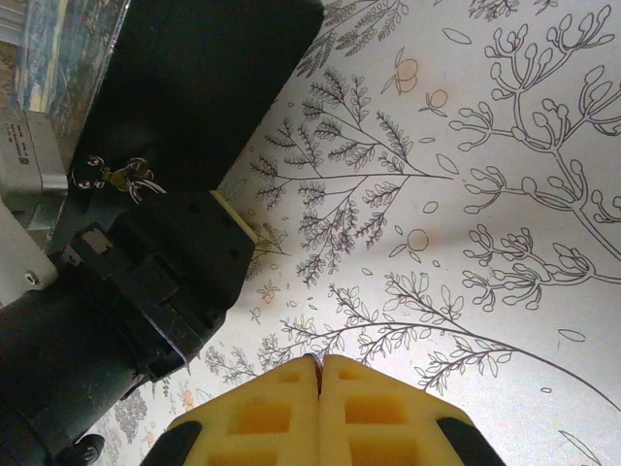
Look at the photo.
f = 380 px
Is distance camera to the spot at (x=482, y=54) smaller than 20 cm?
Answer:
Yes
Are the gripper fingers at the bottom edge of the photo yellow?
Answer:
Yes, the fingers at the bottom edge are yellow.
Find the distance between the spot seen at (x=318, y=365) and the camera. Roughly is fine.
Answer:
I'd say 8 cm.
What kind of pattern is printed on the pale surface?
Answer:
Line-drawn branches, leaves and berries
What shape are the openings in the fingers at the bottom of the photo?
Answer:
Roughly rectangular
